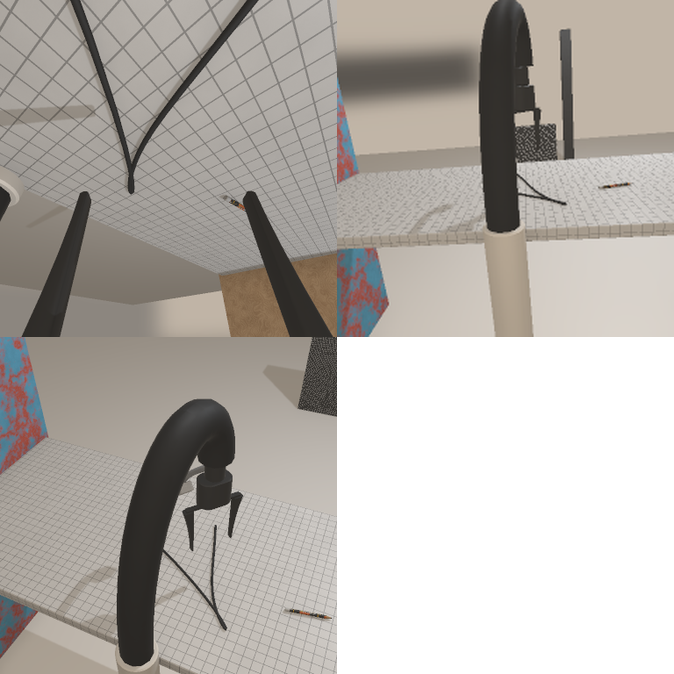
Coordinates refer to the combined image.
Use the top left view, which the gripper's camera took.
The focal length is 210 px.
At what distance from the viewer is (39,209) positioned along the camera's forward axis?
1616 mm

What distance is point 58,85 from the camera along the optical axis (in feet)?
0.59

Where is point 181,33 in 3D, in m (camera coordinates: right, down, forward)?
(0.009, -0.103, 0.158)

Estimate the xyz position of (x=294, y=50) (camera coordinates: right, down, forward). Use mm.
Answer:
(102, -96, 173)

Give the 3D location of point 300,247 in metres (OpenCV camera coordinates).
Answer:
(0.322, 0.192, 0.523)

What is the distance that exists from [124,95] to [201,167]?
13.7 cm

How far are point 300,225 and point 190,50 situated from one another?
1.356ft

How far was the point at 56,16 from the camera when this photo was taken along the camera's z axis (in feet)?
0.47

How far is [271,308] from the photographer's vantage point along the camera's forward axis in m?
0.59

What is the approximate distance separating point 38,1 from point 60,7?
0.01 meters

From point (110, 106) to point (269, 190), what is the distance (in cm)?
26.8

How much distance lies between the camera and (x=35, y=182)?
28.3cm

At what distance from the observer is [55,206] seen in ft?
5.24

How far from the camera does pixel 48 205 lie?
1583 millimetres

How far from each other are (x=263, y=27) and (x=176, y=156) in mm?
149

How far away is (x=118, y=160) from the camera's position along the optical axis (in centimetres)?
25.9

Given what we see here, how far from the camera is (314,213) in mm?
392
